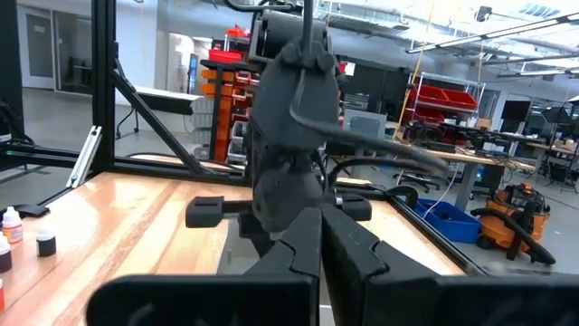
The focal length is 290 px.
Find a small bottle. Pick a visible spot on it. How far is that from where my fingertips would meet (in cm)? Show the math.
Where the fingertips would meet: pixel (319, 214), depth ≈ 10.9 cm
Small bottle: pixel (11, 222), depth ≈ 38.2 cm
Ahead = object depth − fingertip depth = 38.2 − 10.9 = 27.3 cm
Right of the fingertips ≈ -38.0 cm
Down from the fingertips ≈ 5.7 cm
Total distance = √(ahead² + right² + down²) = √(27.3² + (-38.0)² + 5.7²) = 47.1 cm
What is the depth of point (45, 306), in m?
0.301
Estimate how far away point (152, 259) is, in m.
0.403
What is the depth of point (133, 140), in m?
3.486
